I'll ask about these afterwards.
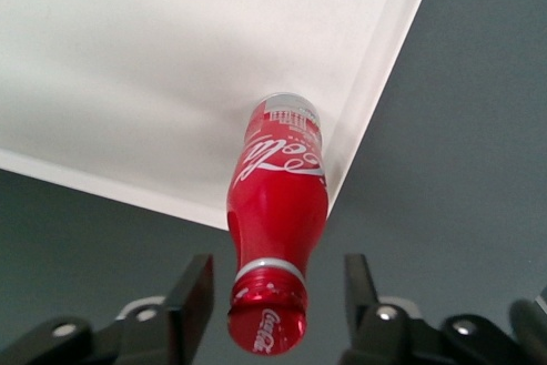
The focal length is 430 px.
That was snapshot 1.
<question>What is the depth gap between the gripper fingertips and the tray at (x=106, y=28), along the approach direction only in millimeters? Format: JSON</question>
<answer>{"result_mm": 134}</answer>
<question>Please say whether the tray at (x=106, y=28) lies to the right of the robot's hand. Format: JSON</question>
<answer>{"result": false}</answer>
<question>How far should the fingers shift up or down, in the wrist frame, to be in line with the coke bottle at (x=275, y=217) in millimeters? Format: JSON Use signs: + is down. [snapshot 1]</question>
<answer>{"down_mm": -15}</answer>
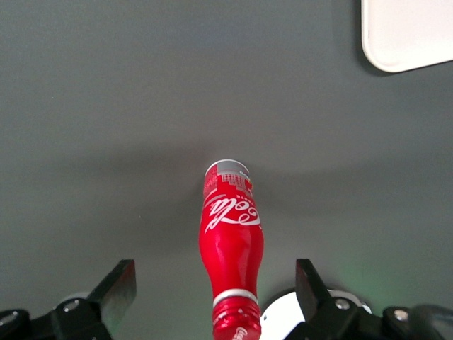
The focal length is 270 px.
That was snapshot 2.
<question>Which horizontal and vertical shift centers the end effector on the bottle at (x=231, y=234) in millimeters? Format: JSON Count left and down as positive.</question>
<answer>{"left_mm": -11, "down_mm": -6}</answer>
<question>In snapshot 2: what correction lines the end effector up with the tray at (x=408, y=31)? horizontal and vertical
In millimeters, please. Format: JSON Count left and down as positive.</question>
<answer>{"left_mm": -173, "down_mm": -167}</answer>
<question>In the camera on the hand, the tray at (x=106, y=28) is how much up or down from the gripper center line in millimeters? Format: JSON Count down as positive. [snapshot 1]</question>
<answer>{"down_mm": -102}</answer>
